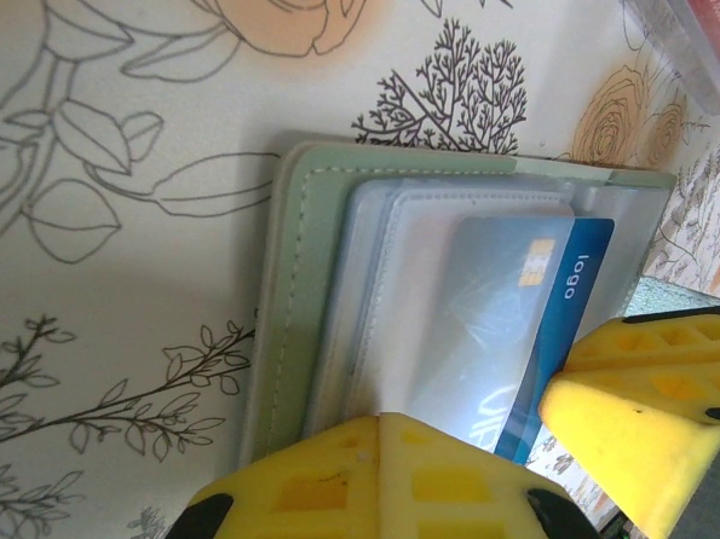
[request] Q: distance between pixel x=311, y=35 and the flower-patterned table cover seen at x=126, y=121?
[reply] They're about 1 inch apart.
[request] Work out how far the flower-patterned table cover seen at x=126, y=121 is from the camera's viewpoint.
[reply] I'd estimate 2 inches.
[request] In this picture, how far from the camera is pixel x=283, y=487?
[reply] Approximately 3 inches.
